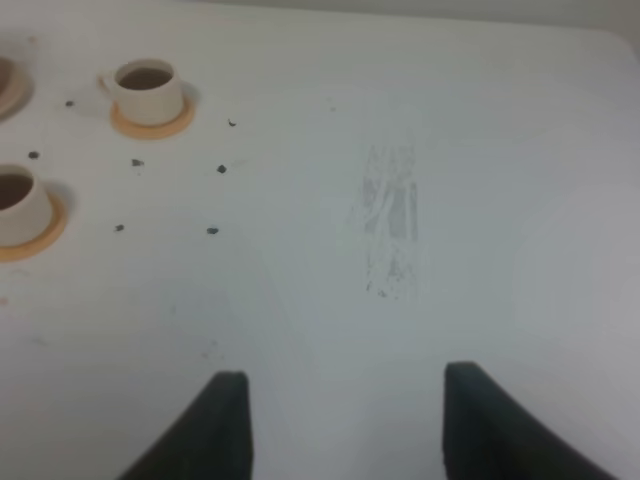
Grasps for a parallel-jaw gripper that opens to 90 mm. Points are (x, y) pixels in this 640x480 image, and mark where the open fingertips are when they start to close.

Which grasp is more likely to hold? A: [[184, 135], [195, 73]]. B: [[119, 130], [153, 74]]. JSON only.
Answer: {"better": "B", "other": "slips"}

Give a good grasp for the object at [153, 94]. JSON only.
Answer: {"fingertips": [[97, 111], [195, 95]]}

